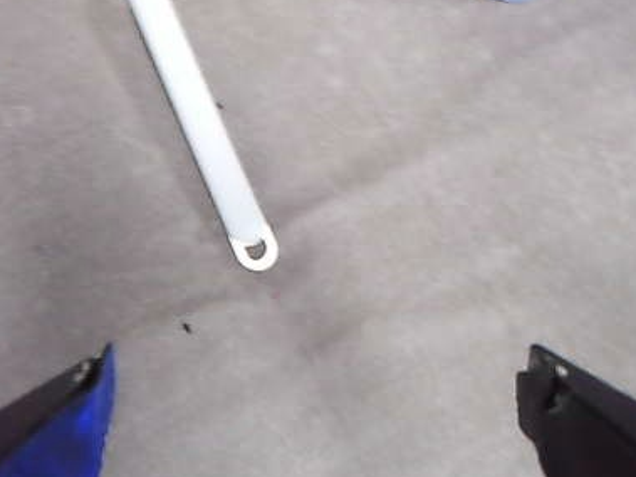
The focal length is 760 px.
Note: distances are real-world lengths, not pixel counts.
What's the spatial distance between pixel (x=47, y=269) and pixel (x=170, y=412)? Approx. 8.7 centimeters.
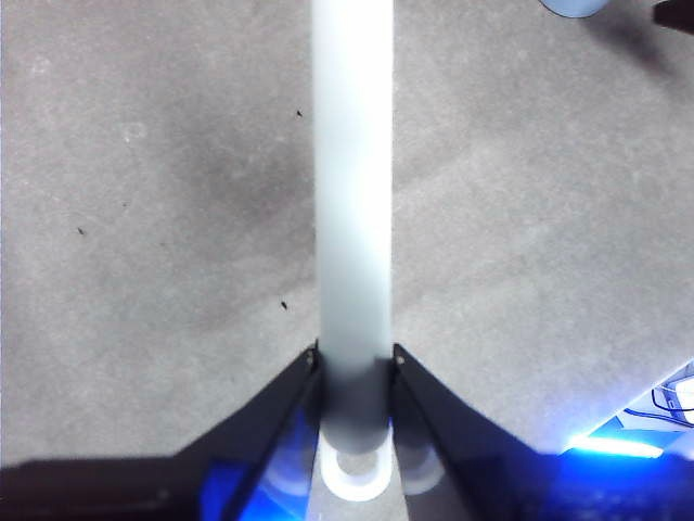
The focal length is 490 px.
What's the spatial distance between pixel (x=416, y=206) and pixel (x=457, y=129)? Approx. 5.9 centimeters.
